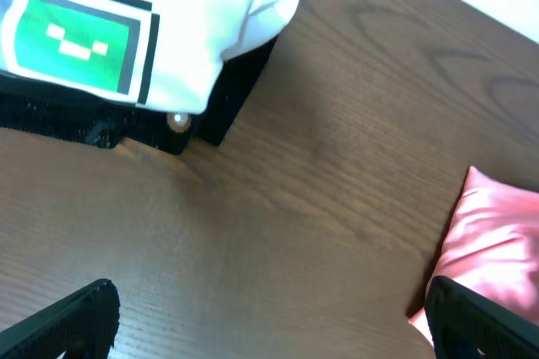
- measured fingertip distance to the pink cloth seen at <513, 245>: 390 mm
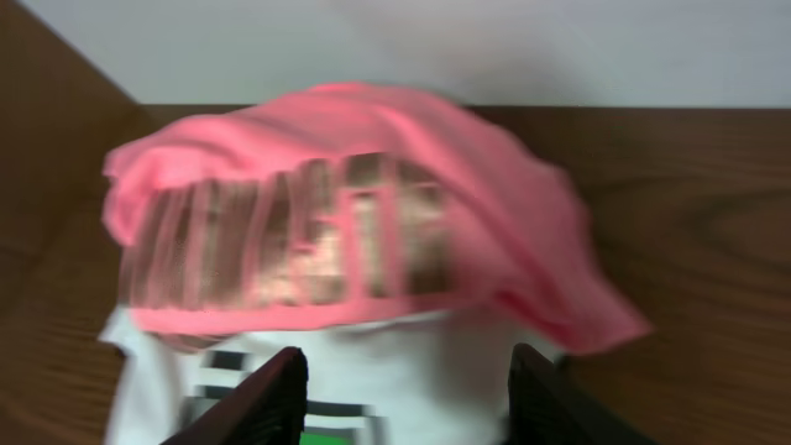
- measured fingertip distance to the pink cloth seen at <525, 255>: 116 mm
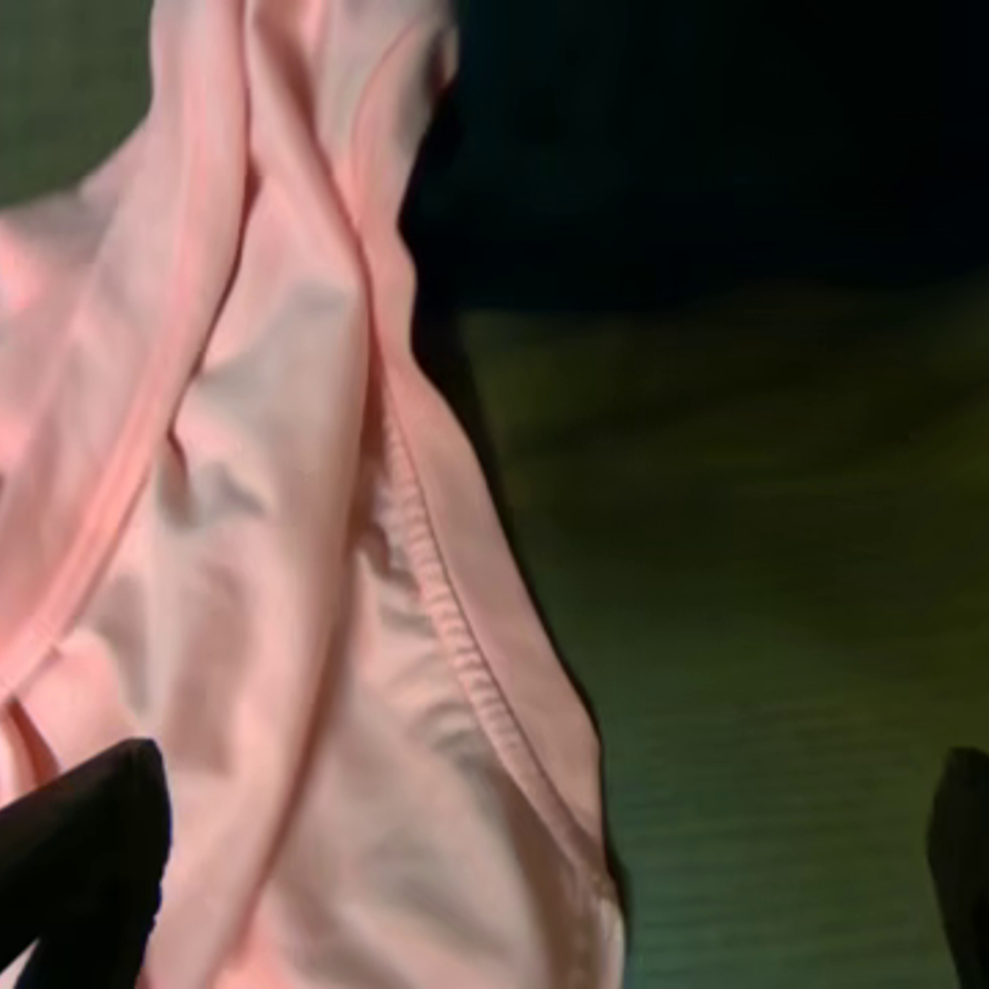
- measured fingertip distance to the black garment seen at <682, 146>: 137 mm
